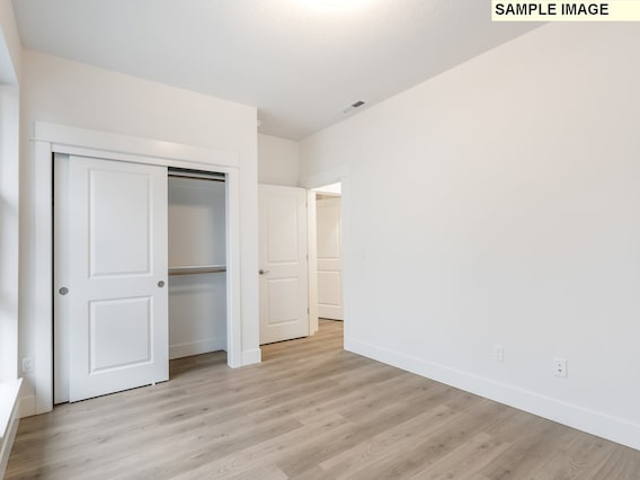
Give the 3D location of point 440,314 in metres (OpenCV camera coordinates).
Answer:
(1.08, 0.68, 3.06)

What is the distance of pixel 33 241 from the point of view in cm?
240

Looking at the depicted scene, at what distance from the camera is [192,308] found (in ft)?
12.5

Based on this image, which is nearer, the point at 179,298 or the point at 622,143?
the point at 622,143

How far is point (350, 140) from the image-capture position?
3980 millimetres

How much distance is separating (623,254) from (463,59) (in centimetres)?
185

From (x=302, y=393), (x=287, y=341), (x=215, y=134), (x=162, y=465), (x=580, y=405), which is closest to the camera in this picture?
(x=162, y=465)

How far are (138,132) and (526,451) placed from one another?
3681 millimetres

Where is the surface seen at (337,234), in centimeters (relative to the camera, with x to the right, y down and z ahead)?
(29, -9, 585)

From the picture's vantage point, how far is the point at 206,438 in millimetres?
2080

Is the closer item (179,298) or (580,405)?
(580,405)

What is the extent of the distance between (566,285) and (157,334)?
3.26 m

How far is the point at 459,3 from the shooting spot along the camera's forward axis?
7.01 feet

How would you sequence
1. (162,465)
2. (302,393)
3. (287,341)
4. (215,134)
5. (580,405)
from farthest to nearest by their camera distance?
(287,341) → (215,134) → (302,393) → (580,405) → (162,465)

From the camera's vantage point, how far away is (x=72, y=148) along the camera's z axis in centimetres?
259

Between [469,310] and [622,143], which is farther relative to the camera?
[469,310]

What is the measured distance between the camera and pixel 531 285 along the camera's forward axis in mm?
2473

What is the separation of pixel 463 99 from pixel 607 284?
174 cm

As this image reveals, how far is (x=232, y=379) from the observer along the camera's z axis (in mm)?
3064

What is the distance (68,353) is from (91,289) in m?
0.52

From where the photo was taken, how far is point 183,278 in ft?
12.3

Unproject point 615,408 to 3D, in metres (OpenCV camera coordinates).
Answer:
(1.81, 1.03, 2.11)

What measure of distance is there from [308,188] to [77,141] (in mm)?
2718
